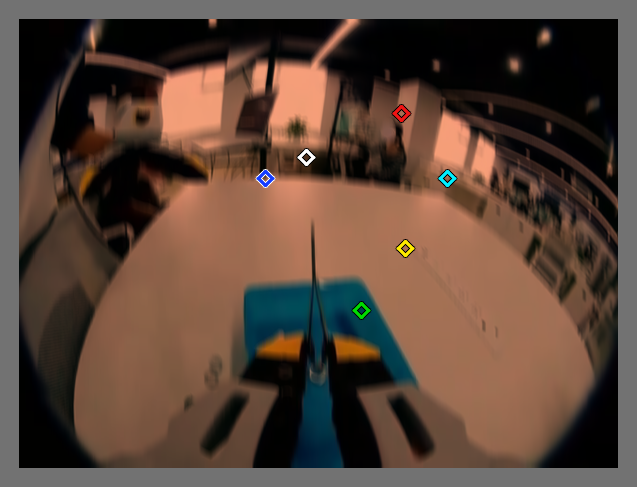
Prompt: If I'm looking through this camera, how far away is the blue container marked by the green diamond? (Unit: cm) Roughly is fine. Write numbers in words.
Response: Twenty centimetres.

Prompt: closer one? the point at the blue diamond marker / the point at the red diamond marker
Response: The point at the blue diamond marker.

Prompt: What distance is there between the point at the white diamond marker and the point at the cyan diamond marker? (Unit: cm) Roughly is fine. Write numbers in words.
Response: Two hundred twelve centimetres.

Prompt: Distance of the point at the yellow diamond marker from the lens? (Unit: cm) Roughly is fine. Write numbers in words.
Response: Thirty-eight centimetres.

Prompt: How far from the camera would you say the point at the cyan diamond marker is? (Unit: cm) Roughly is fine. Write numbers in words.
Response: Two hundred thirty-nine centimetres.

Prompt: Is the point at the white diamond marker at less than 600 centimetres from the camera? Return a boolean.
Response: True

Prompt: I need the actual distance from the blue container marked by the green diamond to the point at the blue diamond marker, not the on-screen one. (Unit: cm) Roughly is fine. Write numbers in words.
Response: Sixty centimetres.

